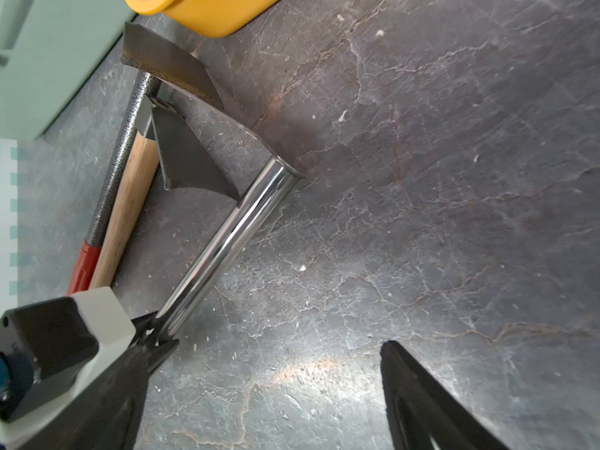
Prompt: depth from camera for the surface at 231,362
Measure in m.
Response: The surface at 231,362 sits about 0.220 m away.

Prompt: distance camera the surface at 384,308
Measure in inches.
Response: The depth is 6.5 in.

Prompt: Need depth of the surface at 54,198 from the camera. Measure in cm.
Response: Estimated at 40.8 cm.

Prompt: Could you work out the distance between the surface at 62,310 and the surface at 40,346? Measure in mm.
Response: They're about 15 mm apart.

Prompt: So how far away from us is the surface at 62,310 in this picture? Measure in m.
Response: I'd say 0.110 m.

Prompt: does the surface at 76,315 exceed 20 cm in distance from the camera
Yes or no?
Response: No.

